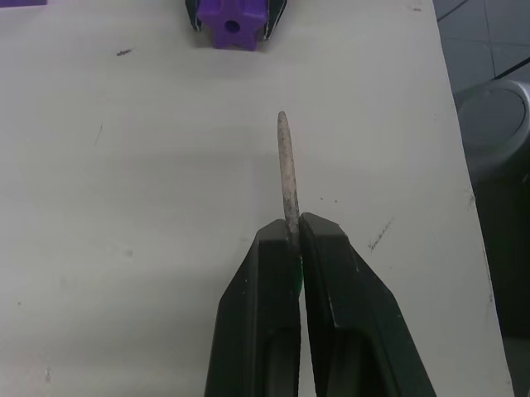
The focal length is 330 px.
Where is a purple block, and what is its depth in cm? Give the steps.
Location: (234, 21)
Opposite edges: (208, 25), (263, 25)
Apparent span = 263 - 208 = 55 px
Physical span ≈ 2.6 cm
Distance from the camera = focal length * physical span / apparent span = 330 * 2.6 / 55 = 15.6 cm
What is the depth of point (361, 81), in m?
0.159
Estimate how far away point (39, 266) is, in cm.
12.6
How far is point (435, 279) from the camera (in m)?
0.126
